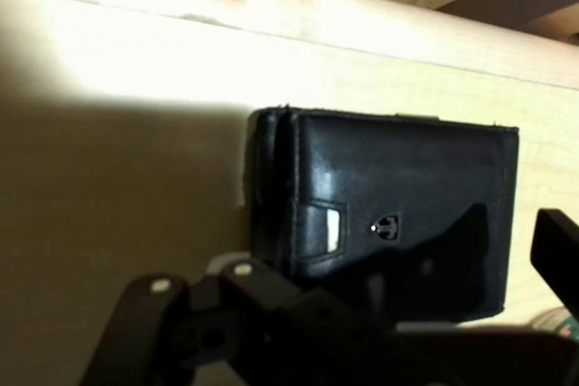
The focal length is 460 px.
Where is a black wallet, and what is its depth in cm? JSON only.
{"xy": [384, 191], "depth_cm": 16.7}
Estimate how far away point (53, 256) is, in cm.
13.9
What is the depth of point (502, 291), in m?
0.204
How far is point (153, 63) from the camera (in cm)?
14.4
